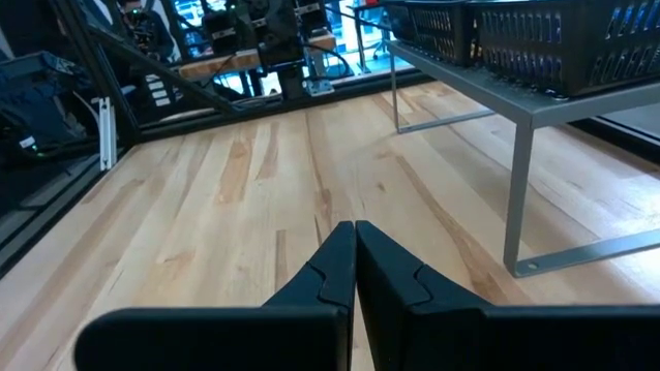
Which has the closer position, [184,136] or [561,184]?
[561,184]

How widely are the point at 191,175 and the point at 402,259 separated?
51.5 centimetres

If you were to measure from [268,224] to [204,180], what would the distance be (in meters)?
0.181

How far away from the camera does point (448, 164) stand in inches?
16.66

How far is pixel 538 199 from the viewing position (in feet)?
1.106

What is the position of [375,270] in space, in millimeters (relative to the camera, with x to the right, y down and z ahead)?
(10, 19, 77)

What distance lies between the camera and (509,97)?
0.220 meters

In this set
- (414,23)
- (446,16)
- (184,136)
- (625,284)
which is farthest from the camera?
(184,136)

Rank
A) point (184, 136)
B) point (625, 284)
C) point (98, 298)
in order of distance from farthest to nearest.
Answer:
point (184, 136), point (98, 298), point (625, 284)

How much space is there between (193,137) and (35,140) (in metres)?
0.356

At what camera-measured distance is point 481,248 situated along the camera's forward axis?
296 mm

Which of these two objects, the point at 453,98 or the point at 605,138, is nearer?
the point at 605,138

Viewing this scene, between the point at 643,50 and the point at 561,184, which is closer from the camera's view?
the point at 643,50

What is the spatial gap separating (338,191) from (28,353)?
327 mm

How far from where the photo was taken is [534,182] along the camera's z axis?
0.363m

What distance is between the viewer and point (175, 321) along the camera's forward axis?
0.035m

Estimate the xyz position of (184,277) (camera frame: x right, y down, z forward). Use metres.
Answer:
(-0.143, 0.091, 0.330)

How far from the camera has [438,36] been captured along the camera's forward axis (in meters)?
0.312

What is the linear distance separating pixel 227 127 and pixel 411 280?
2.274 feet

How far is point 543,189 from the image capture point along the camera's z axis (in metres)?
0.350

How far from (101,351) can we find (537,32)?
23.9 centimetres

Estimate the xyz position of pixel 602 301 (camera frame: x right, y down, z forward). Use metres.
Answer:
(0.190, 0.081, 0.233)

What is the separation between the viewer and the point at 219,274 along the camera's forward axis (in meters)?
0.326
